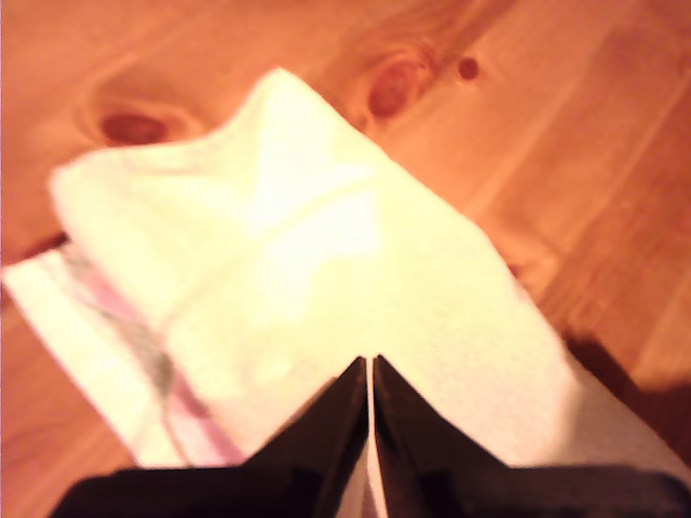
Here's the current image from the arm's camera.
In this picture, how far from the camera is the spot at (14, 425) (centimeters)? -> 13.2 cm
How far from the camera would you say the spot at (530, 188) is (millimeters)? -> 204 mm
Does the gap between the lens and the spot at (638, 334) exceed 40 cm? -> No
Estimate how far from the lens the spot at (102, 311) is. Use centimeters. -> 14.9 cm
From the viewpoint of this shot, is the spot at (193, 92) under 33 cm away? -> Yes
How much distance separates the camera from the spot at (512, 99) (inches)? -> 8.6 in
